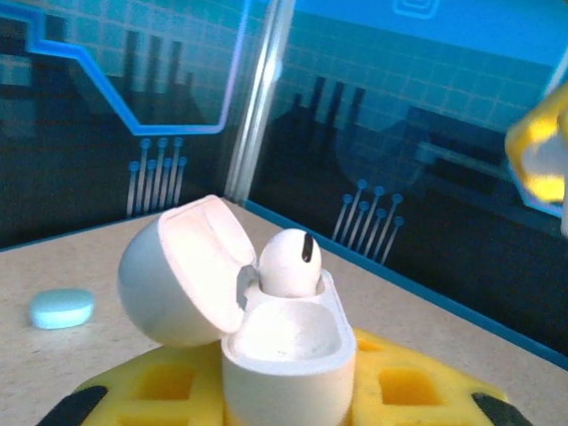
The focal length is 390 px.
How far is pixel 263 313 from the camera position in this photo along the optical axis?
0.071m

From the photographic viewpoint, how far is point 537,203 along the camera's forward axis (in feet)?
2.003

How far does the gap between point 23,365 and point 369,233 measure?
0.589m

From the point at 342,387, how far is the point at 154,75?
64.2 cm

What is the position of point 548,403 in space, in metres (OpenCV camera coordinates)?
(0.336, 0.242, 0.496)

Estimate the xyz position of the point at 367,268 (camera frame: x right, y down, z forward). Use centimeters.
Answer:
(16.1, 10.7, 76.0)

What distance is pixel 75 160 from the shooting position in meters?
0.559

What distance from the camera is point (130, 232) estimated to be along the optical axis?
62.3 cm

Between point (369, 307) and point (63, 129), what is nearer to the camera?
point (63, 129)

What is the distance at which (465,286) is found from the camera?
69.0cm

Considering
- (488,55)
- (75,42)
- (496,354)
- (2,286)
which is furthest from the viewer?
(488,55)

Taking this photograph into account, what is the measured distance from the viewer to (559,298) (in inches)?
24.34

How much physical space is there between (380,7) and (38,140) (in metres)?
0.585

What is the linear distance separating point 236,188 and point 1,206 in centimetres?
46.7

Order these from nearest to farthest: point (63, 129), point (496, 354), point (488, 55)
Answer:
point (63, 129) < point (496, 354) < point (488, 55)

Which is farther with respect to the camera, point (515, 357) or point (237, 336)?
point (515, 357)

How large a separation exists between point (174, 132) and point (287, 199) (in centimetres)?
28.3

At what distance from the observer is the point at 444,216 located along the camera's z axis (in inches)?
27.07

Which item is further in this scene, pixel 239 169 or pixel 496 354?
pixel 239 169

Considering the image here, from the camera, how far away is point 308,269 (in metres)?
0.087

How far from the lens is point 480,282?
2.218 feet

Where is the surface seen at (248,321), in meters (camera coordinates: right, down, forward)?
(-0.006, 0.019, 0.068)

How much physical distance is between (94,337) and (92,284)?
0.311 ft
